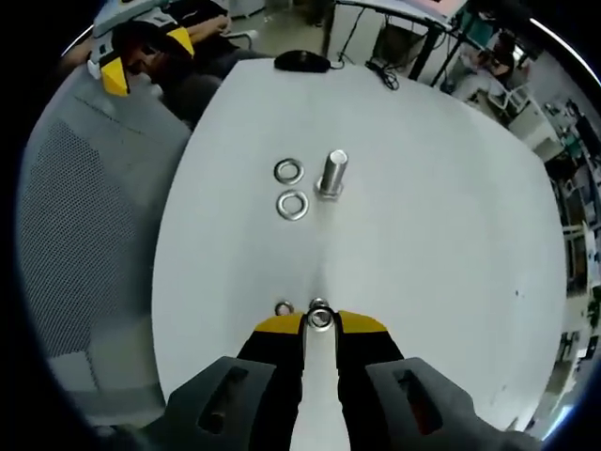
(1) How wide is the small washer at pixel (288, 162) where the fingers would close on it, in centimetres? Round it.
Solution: 4 centimetres or so.
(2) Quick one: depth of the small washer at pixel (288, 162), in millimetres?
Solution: About 239 millimetres.
